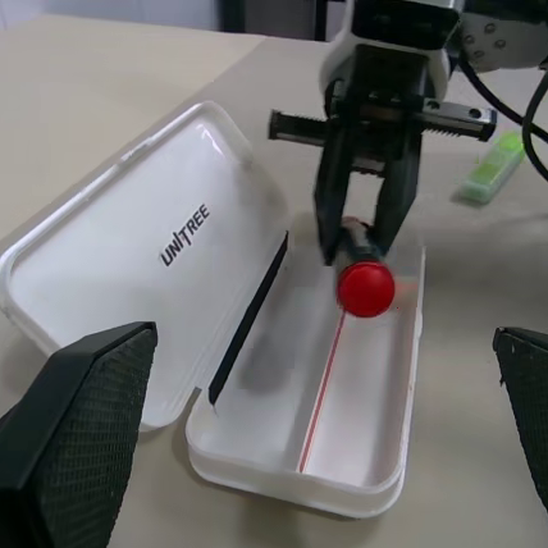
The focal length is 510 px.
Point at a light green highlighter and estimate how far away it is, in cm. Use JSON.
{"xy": [488, 165], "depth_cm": 39.7}
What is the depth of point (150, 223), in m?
0.229
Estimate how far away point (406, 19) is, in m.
0.198
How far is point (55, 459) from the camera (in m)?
0.062
